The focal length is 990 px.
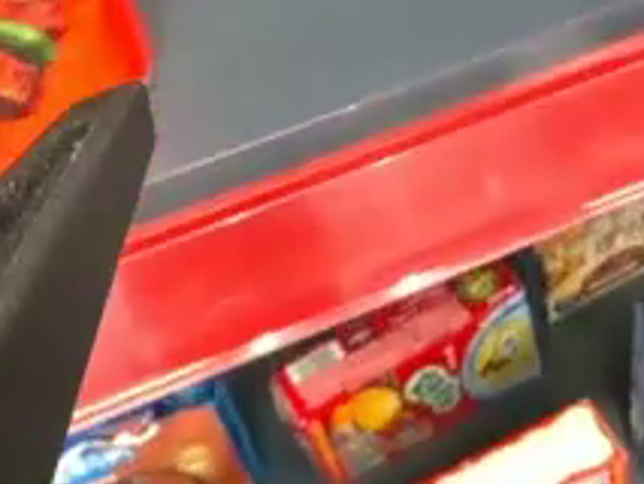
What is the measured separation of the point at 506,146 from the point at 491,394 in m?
0.402

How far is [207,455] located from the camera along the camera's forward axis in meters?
0.576

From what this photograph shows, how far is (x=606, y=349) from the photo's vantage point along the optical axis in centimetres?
62.1

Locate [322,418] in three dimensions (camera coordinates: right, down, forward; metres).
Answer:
(0.002, 0.097, 0.555)

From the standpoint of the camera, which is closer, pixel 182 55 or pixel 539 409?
pixel 182 55

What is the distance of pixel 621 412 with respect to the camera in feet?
1.939

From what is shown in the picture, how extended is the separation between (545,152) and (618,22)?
0.118 feet

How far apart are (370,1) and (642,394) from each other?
332mm

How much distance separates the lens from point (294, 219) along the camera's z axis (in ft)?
0.743

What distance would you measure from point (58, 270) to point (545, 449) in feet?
1.421

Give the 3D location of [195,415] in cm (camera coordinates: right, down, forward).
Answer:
(-6.6, 9.4, 55.8)

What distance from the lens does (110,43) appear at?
233 mm

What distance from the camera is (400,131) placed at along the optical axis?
22.7 cm

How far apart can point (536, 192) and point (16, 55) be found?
0.399 feet

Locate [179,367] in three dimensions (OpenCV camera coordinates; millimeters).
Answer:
(-32, 29, 241)

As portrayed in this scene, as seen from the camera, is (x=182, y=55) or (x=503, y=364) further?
(x=503, y=364)

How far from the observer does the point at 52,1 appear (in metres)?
0.215

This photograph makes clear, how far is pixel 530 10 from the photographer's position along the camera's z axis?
0.767ft

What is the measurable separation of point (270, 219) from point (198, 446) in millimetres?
369

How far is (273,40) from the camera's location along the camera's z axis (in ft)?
0.812
